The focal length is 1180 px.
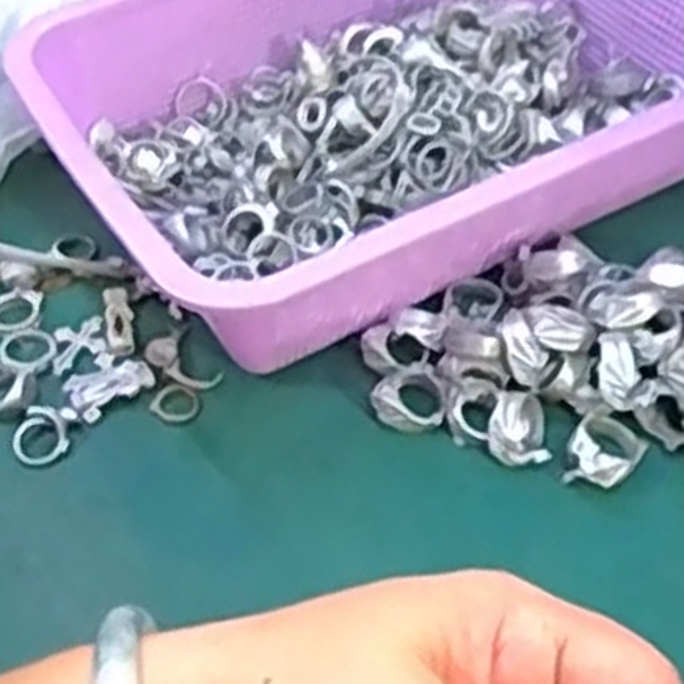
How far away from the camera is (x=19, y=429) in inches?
18.66

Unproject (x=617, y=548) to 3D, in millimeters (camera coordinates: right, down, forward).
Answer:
(101, 76, 442)

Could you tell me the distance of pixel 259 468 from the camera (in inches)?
18.34

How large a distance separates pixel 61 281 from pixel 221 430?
0.116 m

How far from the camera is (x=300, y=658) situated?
25.3 centimetres

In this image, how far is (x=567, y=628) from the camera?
0.860ft

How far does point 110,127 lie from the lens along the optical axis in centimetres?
57.3

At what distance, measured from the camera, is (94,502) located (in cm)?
45.4

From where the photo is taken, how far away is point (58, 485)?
46.0 centimetres

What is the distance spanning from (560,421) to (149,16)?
0.273 m

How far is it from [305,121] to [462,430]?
18.3cm

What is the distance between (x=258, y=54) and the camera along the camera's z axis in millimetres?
601

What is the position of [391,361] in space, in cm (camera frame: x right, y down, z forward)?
(2.0, 0.8, 48.7)

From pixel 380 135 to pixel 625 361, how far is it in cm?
16.0

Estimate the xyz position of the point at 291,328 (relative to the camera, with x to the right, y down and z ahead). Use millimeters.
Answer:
(-21, -5, 470)

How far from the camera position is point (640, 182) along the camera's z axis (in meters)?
0.535

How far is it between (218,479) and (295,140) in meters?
0.175
